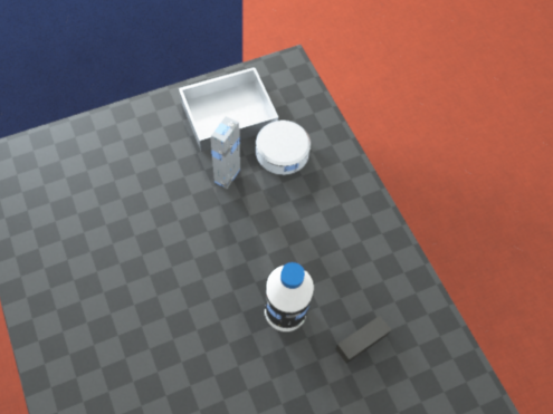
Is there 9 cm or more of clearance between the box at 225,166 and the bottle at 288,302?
yes
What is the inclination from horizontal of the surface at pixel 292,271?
0 deg
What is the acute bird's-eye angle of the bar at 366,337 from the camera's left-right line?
35 deg
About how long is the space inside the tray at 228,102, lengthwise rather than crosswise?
13 cm
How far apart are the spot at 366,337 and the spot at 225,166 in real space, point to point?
32 cm
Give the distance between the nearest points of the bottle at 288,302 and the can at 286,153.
20 cm
